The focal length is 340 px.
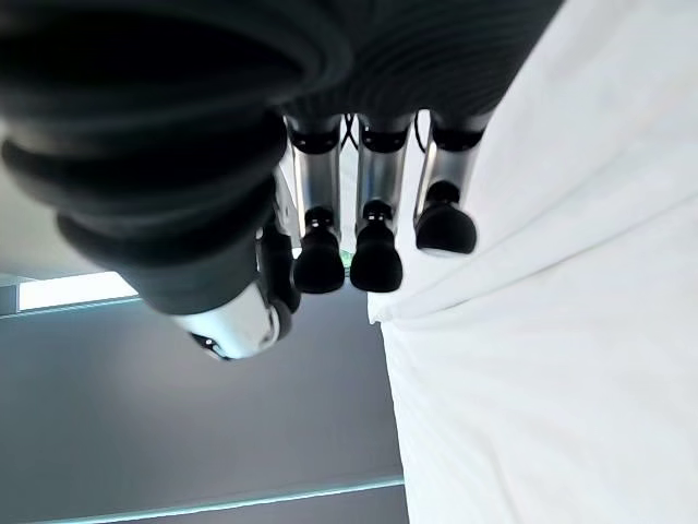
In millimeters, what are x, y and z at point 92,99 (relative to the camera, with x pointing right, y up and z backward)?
(-31, 23, -44)

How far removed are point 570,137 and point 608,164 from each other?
0.067ft

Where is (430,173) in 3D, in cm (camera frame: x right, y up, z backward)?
(3.5, 3.8, -12.3)

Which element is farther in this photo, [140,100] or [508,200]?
[508,200]

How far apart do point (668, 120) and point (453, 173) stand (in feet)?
0.182

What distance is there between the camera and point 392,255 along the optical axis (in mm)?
130

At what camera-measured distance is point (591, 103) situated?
114 mm

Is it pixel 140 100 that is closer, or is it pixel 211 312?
pixel 140 100

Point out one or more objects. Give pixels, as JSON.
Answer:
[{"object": "white cloth", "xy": [567, 361]}]

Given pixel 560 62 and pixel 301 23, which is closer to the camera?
pixel 301 23

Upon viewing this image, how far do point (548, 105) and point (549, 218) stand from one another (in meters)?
0.044

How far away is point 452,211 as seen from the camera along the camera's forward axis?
115mm

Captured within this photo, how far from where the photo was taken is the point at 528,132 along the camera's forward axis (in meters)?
0.150

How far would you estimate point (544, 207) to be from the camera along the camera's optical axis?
0.470 ft

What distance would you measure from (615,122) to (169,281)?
0.448 feet

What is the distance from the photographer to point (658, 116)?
0.092 meters

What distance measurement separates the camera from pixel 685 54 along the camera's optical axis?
3.27 inches

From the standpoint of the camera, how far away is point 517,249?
165 millimetres
